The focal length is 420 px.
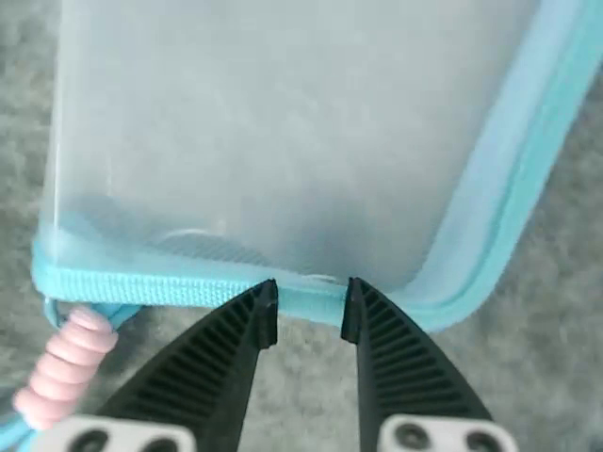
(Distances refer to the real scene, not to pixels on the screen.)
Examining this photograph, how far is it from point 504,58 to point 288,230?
0.263 ft

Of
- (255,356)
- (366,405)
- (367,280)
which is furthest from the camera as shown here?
(367,280)

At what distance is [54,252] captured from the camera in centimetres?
12.6

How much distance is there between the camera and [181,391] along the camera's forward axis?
0.086 metres

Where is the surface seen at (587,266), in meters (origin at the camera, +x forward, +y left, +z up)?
(0.141, -0.091, -0.013)

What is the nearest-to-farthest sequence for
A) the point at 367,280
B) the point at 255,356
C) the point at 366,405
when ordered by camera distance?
the point at 366,405 → the point at 255,356 → the point at 367,280

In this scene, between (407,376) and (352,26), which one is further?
(352,26)

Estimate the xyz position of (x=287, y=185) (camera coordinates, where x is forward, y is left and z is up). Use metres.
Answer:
(0.129, 0.007, 0.012)

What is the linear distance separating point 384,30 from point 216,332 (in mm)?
92

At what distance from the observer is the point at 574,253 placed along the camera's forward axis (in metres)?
0.139

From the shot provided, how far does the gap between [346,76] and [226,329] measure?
0.076 metres

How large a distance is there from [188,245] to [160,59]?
55mm

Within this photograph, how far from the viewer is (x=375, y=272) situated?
0.139 m

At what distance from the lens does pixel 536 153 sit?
0.127m

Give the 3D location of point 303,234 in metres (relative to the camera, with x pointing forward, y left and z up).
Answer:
(0.134, 0.002, -0.002)

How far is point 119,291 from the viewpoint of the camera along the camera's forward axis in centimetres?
12.4

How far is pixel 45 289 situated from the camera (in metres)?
0.123

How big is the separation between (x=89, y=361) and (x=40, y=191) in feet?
0.173

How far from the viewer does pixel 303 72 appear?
12.0cm

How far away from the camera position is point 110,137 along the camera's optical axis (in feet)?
0.409

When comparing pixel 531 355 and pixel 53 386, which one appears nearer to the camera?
pixel 53 386

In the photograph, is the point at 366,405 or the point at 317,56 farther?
the point at 317,56

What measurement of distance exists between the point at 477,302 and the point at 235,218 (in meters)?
0.083
